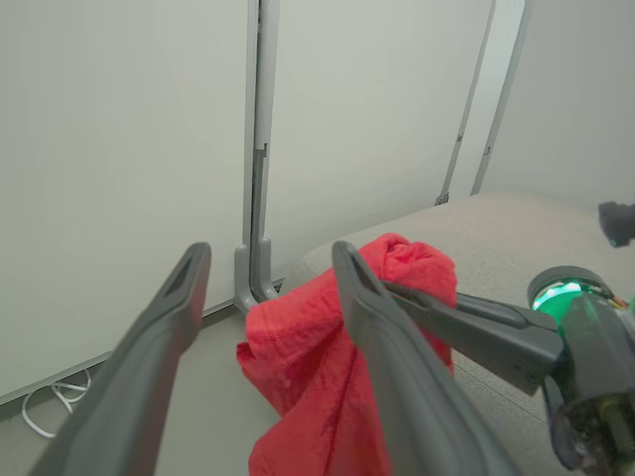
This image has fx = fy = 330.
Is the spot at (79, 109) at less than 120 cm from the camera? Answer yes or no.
yes
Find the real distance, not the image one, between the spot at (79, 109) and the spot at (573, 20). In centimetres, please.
148.6 cm
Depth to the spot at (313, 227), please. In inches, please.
40.0 in
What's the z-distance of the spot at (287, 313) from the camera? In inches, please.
6.8 in
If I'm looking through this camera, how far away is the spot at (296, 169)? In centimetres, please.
86.6 cm
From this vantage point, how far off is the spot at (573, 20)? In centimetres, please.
109.6 cm
